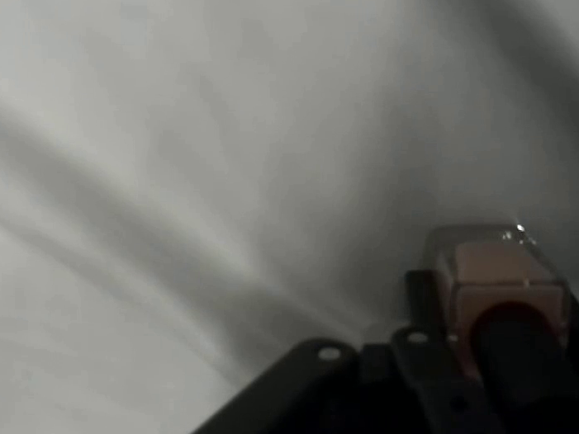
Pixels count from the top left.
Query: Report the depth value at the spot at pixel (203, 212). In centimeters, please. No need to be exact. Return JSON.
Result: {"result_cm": 18}
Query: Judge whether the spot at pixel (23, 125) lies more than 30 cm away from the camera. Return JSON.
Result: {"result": false}
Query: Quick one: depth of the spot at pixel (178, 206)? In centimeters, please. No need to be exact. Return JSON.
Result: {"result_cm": 18}
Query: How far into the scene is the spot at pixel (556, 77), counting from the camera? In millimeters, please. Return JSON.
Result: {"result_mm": 150}
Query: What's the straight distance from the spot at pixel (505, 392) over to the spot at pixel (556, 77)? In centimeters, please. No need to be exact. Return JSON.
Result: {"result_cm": 9}
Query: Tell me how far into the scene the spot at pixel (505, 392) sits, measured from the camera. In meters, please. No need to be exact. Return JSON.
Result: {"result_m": 0.10}
